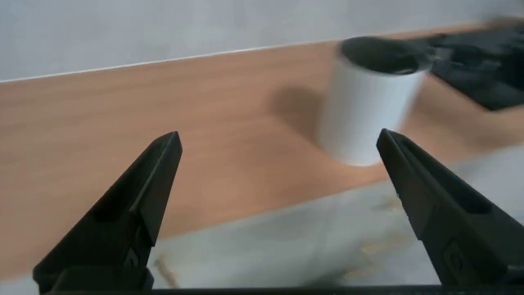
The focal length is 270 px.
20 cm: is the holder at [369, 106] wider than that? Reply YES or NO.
NO
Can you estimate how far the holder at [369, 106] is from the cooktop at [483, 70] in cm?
The cooktop at [483, 70] and the holder at [369, 106] sit about 72.1 cm from each other.
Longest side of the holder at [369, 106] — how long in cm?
Physically, the holder at [369, 106] is about 23.9 cm in length.
